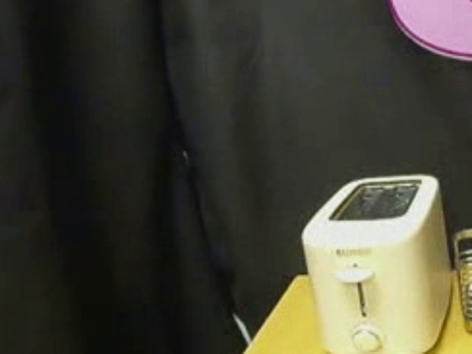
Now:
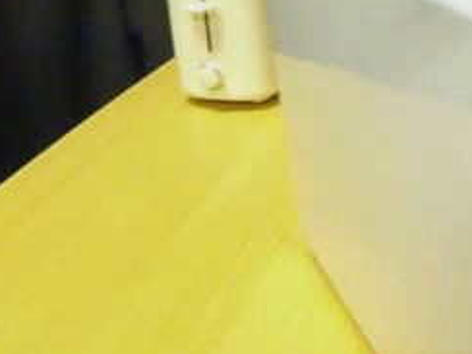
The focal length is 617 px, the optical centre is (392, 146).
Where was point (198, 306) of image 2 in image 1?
out of view
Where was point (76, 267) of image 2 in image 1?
out of view
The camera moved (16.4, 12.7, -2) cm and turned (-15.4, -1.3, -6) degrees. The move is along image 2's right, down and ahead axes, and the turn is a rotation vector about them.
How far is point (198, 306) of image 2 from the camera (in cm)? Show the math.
In image 1: out of view, so can't triangulate
Depth by eye ≈ 36.9 cm
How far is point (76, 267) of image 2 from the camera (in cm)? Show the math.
In image 1: out of view, so can't triangulate
Depth by eye ≈ 39.9 cm
